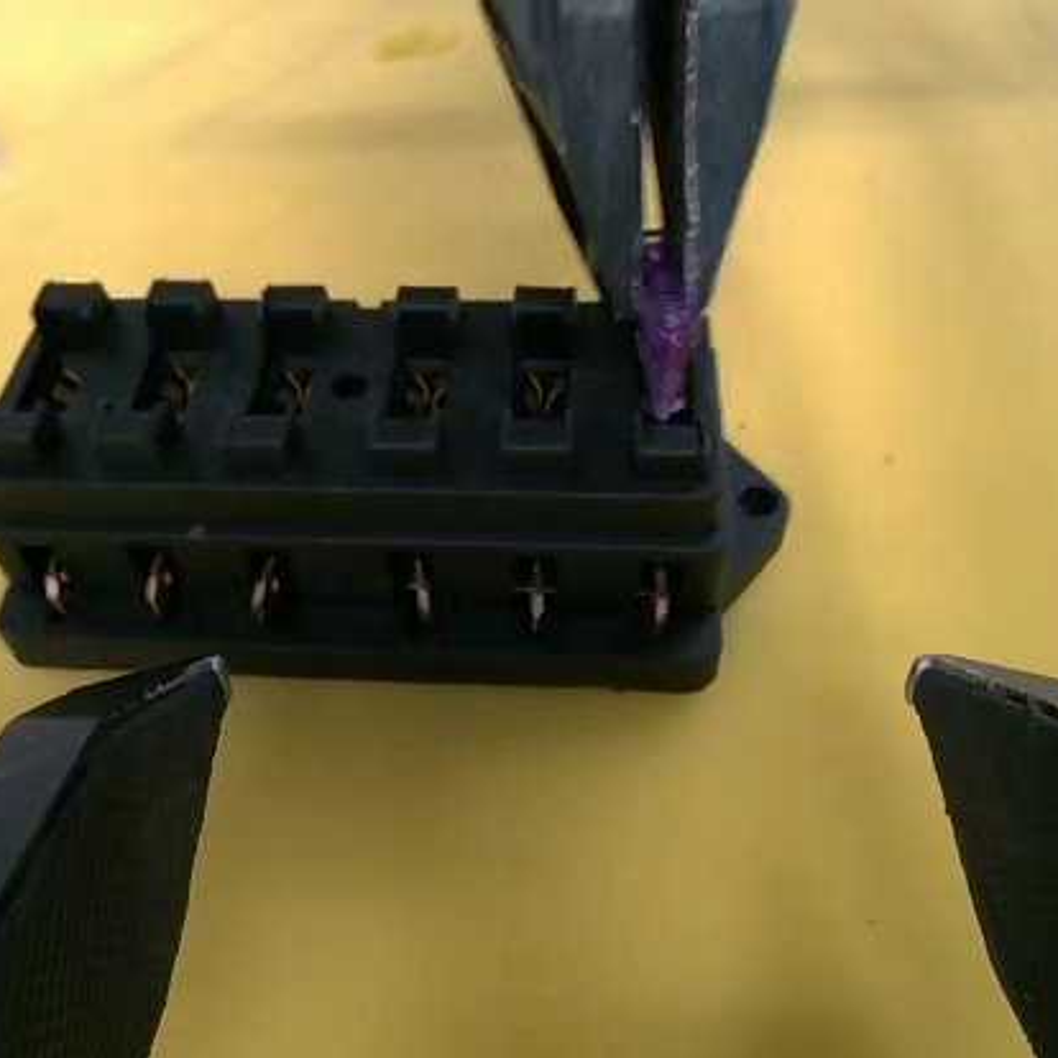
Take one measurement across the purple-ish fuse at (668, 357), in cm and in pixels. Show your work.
True size: about 1.8 cm
Edges: (668, 251), (668, 417)
Size in the image = 417 - 251 = 166 px
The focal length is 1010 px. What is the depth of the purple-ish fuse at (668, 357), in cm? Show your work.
Depth = focal length * true size / size in the image = 1010 * 1.8 / 166 = 11.0 cm
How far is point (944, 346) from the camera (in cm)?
16.9
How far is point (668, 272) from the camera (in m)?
0.110
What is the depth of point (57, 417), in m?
0.125
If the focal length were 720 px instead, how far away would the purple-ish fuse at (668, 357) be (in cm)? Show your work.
Depth = focal length * true size / size in the image = 720 * 1.8 / 166 = 7.8 cm
